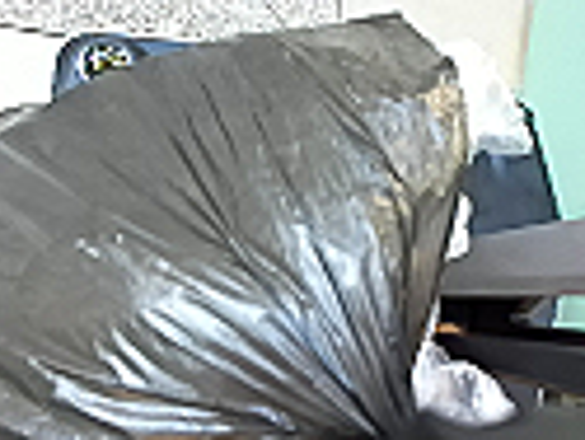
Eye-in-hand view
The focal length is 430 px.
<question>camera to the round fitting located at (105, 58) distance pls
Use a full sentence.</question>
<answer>The round fitting located at (105, 58) has a depth from the camera of 48.7 cm.</answer>
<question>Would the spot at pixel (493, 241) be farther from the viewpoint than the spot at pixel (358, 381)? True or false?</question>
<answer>True.</answer>
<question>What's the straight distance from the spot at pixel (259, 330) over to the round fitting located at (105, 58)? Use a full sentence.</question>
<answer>The straight-line distance between the spot at pixel (259, 330) and the round fitting located at (105, 58) is 47.6 cm.</answer>
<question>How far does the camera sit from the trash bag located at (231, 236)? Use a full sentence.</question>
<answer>The distance from the camera to the trash bag located at (231, 236) is 12.8 cm.</answer>
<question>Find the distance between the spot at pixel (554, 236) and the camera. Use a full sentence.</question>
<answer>In camera coordinates, the spot at pixel (554, 236) has a depth of 19.0 cm.</answer>
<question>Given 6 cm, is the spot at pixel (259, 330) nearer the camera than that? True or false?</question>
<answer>False.</answer>
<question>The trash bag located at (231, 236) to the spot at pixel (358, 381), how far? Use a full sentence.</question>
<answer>distance from the trash bag located at (231, 236) to the spot at pixel (358, 381) is roughly 5.5 cm</answer>
